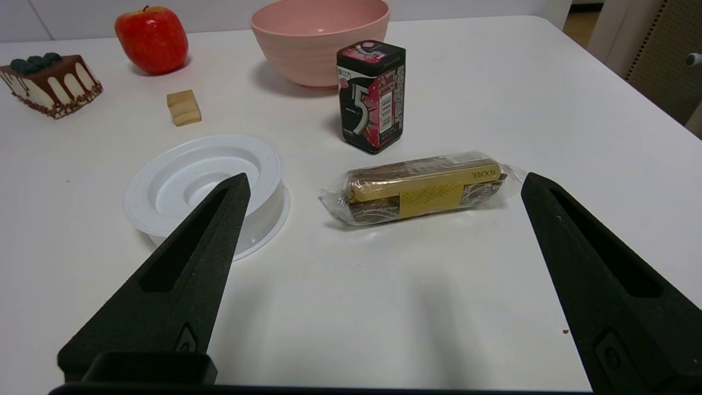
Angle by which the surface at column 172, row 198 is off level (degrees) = 11
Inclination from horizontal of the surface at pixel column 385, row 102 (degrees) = 88
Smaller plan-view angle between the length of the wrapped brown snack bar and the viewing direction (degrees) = 88
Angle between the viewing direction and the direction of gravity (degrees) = 47
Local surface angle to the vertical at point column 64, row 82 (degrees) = 7
